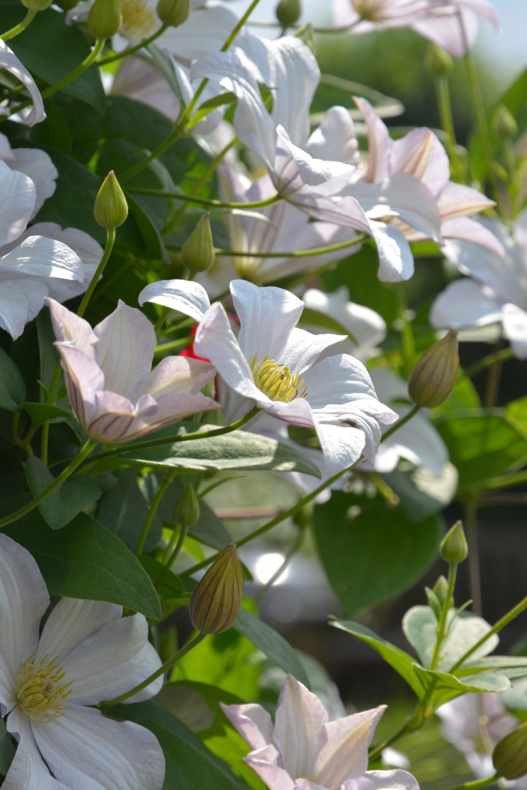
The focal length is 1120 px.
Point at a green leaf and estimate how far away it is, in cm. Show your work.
Pixel: (372, 548)
Edge pixels: (317, 535), (430, 562)
Size in pixels = √((430 - 317)² + (562 - 535)²) = 116 px
True size ≈ 3.5 cm
Depth = focal length · true size / size in pixels = 1120 · 3.5 / 116 = 33.8 cm
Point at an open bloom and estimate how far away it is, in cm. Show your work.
Pixel: (283, 365)
Edge pixels: (158, 282), (378, 441)
Size in pixels = √((378 - 158)² + (441 - 282)²) = 271 px
True size ≈ 4.8 cm
Depth = focal length · true size / size in pixels = 1120 · 4.8 / 271 = 19.8 cm
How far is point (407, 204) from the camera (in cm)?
25.0
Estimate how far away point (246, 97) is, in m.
0.228
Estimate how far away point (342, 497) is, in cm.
35.0
